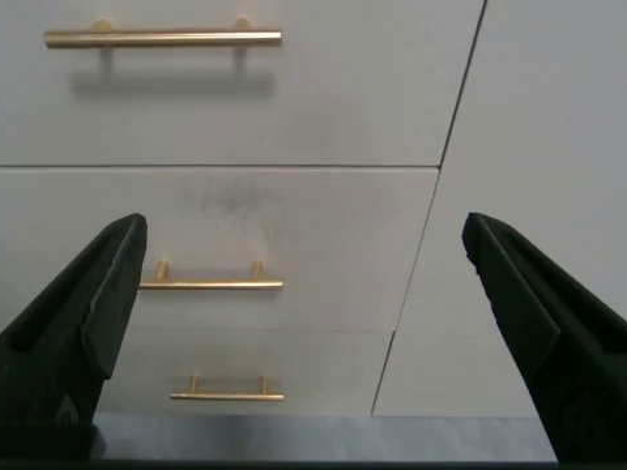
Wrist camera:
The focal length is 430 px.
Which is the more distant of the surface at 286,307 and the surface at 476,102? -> The surface at 286,307
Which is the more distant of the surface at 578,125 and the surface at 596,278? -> The surface at 596,278
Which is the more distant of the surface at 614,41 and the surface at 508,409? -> The surface at 508,409
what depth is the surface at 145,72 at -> About 28.2 cm
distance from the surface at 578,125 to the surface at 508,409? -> About 55.4 cm
